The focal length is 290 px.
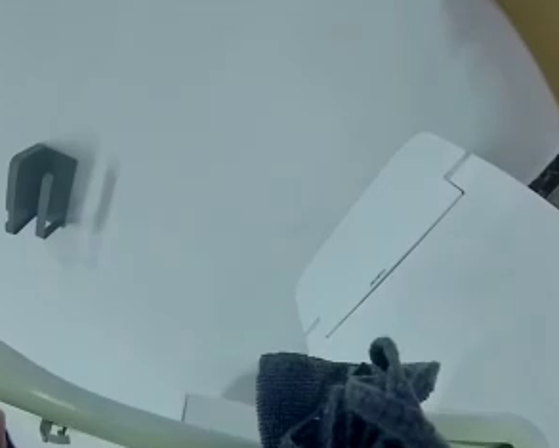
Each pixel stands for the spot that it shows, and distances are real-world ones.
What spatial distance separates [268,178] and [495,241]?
0.458 meters

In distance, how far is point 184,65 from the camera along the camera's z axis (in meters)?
0.516

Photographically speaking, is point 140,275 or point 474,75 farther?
point 140,275

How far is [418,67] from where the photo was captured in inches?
20.63

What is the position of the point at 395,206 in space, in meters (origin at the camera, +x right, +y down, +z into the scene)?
(0.179, -0.033, 0.433)

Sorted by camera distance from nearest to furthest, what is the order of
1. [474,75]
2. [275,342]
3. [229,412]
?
[474,75] → [229,412] → [275,342]

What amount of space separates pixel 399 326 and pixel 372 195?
0.851 feet

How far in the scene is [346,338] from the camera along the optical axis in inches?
15.55

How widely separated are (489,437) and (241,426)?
0.746 meters

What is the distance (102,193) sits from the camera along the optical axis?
615 mm

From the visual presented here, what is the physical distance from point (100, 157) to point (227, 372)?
762 millimetres

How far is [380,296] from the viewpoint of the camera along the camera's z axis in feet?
1.228

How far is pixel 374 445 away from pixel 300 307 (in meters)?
0.506

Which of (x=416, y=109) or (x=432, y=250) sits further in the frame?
(x=416, y=109)

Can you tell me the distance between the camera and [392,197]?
17.79 inches

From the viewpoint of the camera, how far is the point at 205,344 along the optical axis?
84.7cm

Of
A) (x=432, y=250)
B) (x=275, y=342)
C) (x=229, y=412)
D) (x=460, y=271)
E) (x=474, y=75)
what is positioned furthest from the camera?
(x=275, y=342)

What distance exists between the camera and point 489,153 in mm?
600

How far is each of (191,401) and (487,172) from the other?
0.839 m

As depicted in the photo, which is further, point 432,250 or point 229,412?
point 229,412

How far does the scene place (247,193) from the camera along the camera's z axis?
25.17 inches

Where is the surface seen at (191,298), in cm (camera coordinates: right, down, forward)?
(-24.3, 19.2, 76.3)

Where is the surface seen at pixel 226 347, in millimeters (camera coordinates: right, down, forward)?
(-181, 385, 861)
